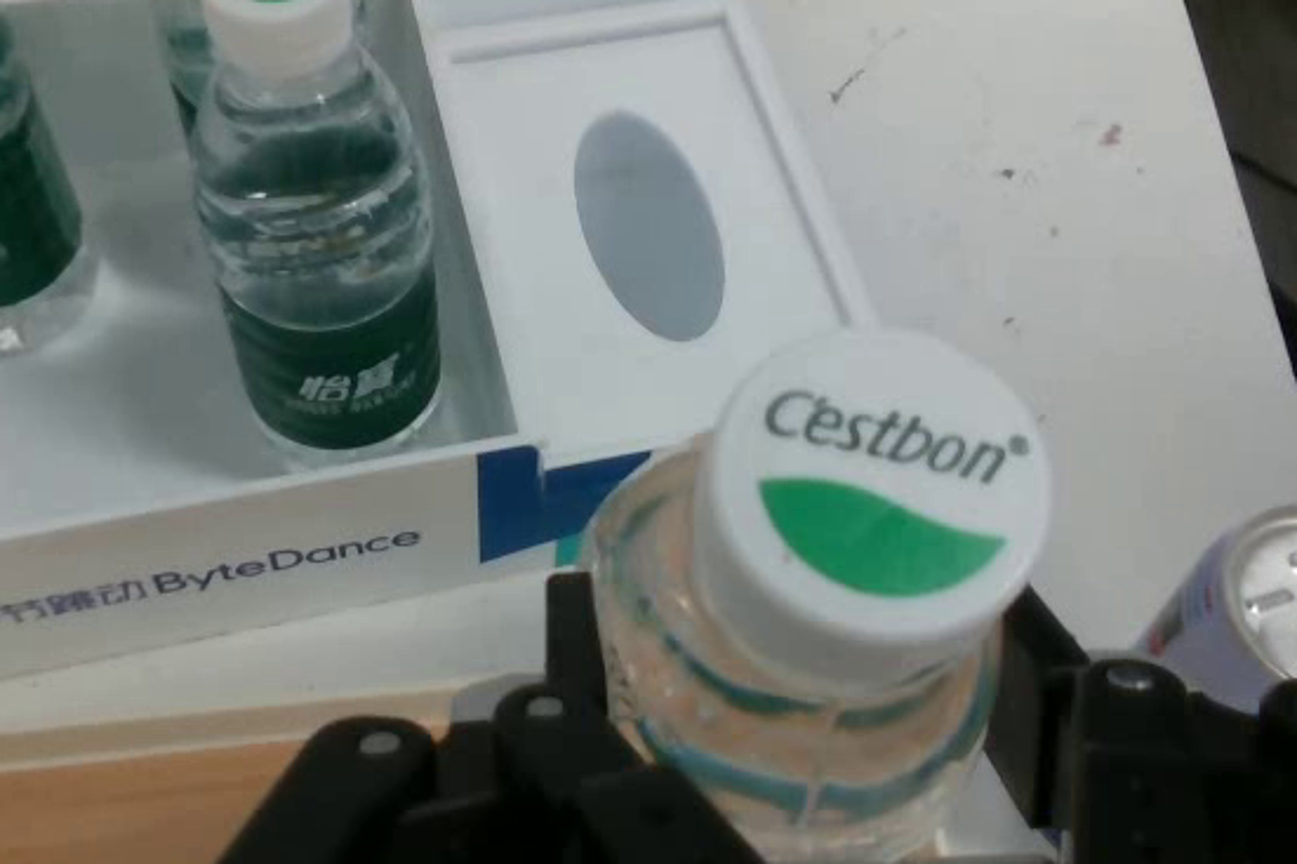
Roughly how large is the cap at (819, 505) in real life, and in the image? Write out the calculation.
Physical span ≈ 3.4 cm
Opposite edges: (695, 501), (1048, 514)
Apparent span = sqrt((1048 - 695)^2 + (514 - 501)^2) = 353 px
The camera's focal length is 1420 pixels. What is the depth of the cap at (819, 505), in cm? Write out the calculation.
Depth = focal length * physical span / apparent span = 1420 * 3.4 / 353 = 13.7 cm
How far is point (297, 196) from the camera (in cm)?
33.6
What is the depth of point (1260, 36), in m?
1.503
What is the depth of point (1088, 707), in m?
0.142
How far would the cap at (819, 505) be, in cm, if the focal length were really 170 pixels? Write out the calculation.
Depth = focal length * physical span / apparent span = 170 * 3.4 / 353 = 1.6 cm
